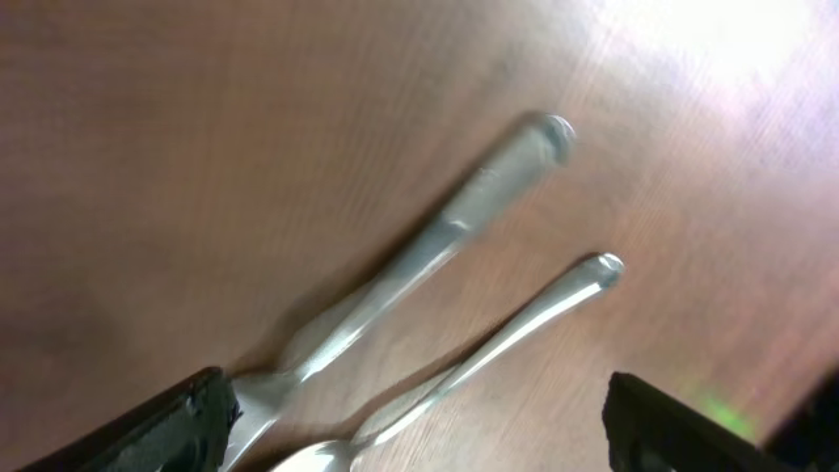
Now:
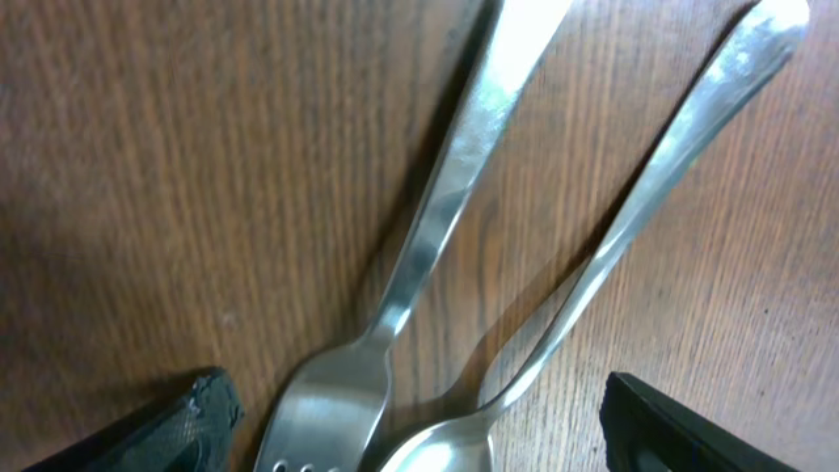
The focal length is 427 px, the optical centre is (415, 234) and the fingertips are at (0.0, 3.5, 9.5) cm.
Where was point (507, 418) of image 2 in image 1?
[370, 449]
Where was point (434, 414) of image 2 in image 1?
[325, 437]
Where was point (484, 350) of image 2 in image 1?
[371, 404]
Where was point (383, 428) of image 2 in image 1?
[283, 439]
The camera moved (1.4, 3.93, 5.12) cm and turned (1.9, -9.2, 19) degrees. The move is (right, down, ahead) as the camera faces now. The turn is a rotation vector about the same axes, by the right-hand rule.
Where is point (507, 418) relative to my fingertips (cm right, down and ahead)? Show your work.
Same point in image 1: (370, 449)
Lens distortion: small
With the camera's turn undone = (370, 449) rotated by (-1.9, 9.2, -19) degrees = (514, 461)
Parallax in y = 461 - 418 = 43 px
Pixels from centre = 461 - 234 = 227 px
Depth = (focal length * move down - pixels from centre * move ahead) / parallax = (427 * 3.93 - 227 * 5.12) / 43 = (1678.11 - 1162.24) / 43 = 515.87 / 43 = 12.0 cm
Right of the camera = (x - centre x) * depth / focal length = (507 - 415) * 12.0 / 427 = 2.6 cm
Down from the camera = (y - centre y) * depth / focal length = (418 - 234) * 12.0 / 427 = 5.2 cm
Offset = (right, down, depth) - fingertips = (2.6, 5.2, 12.0) - (0.0, 3.5, 9.5) = (2.6, 1.7, 2.5) cm
Between the fingers? no
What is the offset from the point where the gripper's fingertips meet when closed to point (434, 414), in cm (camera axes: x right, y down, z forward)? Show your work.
Same point in image 1: (325, 437)
Lens distortion: small
With the camera's turn undone = (325, 437) rotated by (-1.9, 9.2, -19) degrees = (466, 460)
Parallax in y = 460 - 414 = 46 px
Pixels from centre = 460 - 234 = 226 px
Depth = (focal length * move down - pixels from centre * move ahead) / parallax = (427 * 3.93 - 226 * 5.12) / 46 = (1678.11 - 1157.12) / 46 = 520.99 / 46 = 11.3 cm
Right of the camera = (x - centre x) * depth / focal length = (434 - 415) * 11.3 / 427 = 0.5 cm
Down from the camera = (y - centre y) * depth / focal length = (414 - 234) * 11.3 / 427 = 4.8 cm
Offset = (right, down, depth) - fingertips = (0.5, 4.8, 11.3) - (0.0, 3.5, 9.5) = (0.5, 1.3, 1.8) cm
Between the fingers? no
